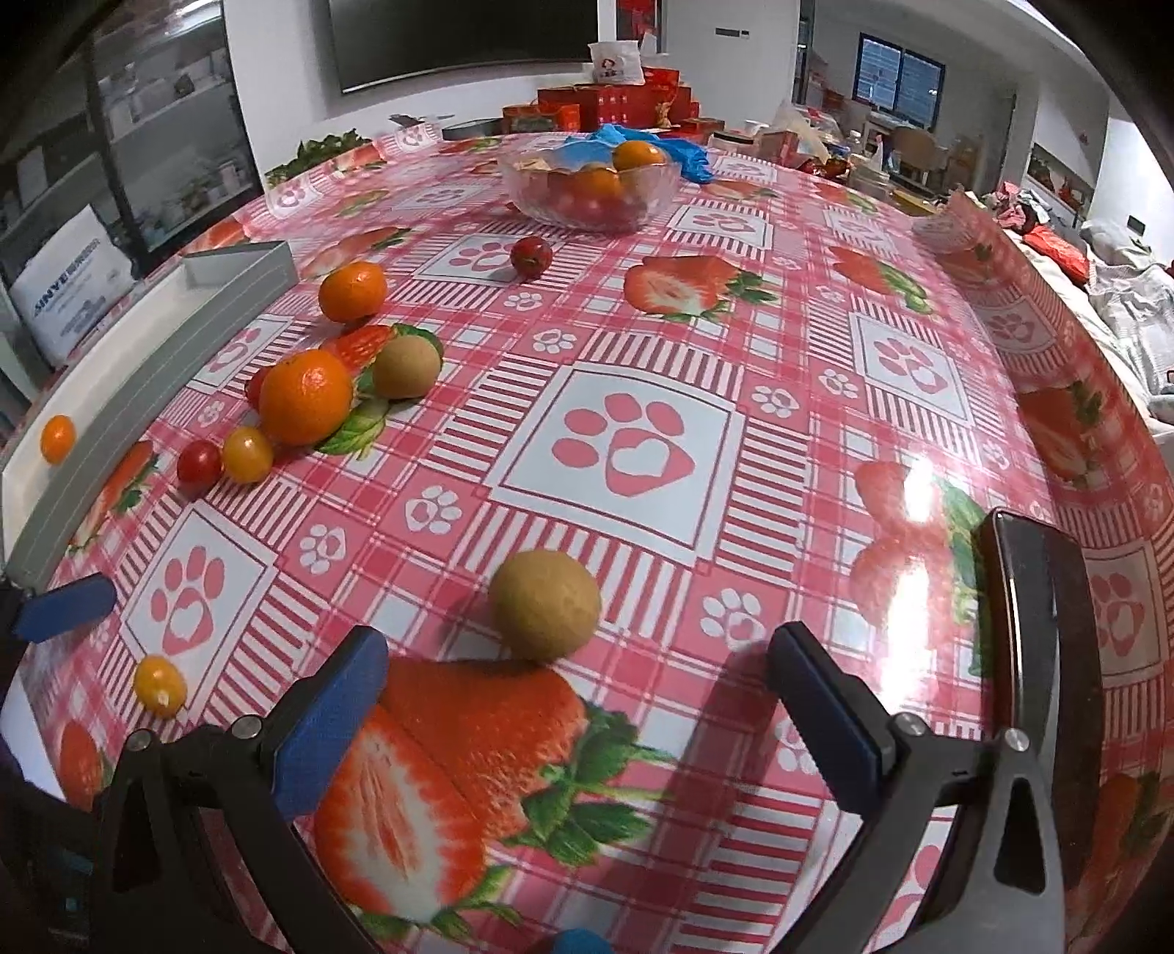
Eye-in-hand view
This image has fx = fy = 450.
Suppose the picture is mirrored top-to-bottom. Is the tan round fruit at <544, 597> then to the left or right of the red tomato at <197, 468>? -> Right
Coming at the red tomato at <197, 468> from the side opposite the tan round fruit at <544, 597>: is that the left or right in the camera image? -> Left
